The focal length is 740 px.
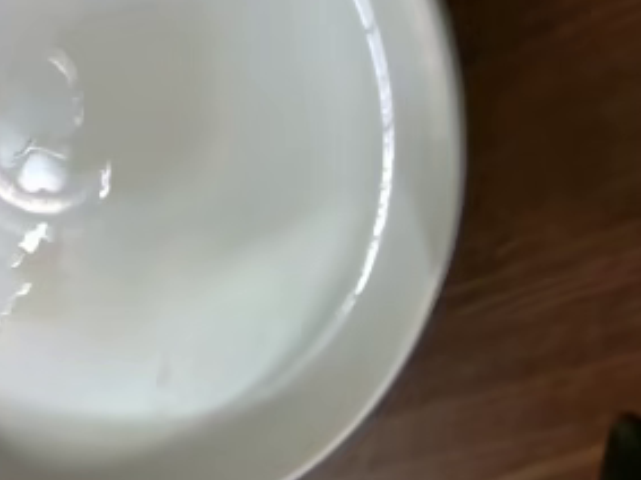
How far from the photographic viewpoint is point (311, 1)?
0.15 metres

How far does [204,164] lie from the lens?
0.17 m

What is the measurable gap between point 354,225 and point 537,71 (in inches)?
1.98

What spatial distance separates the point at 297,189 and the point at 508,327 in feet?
0.19

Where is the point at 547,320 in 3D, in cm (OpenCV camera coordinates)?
(5.0, 1.8, 16.8)

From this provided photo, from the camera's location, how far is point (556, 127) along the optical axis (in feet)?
0.51

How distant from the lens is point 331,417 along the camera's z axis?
16.3cm

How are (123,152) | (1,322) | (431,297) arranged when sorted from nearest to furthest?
(431,297) < (123,152) < (1,322)

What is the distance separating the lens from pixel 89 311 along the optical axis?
0.18 metres

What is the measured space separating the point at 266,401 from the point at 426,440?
0.04 metres

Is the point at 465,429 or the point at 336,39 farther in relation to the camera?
the point at 465,429

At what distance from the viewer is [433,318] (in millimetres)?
173

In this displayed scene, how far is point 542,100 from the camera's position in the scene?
153 millimetres

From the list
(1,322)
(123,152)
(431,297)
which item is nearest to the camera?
(431,297)

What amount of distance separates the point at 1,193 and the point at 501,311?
0.12 meters

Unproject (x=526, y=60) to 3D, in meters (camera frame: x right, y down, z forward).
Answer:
(0.042, -0.037, 0.150)

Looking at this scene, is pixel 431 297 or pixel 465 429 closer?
pixel 431 297

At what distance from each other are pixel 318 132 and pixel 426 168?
0.03 meters

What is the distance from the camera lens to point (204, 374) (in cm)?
18.3

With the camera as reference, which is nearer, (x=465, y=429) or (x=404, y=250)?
(x=404, y=250)

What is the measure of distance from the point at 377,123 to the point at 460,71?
0.02 metres

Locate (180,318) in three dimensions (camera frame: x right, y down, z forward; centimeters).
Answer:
(-3.4, 1.9, 18.0)

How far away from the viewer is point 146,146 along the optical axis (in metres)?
0.17
